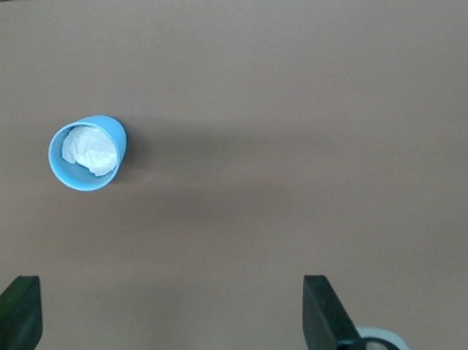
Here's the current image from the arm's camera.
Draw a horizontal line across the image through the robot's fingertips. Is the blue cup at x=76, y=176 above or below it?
above
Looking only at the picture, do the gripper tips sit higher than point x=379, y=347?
yes
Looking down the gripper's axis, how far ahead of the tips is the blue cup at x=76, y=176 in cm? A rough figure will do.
35cm
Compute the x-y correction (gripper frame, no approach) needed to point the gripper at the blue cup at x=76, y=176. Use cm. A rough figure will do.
14cm to the left / 4cm down
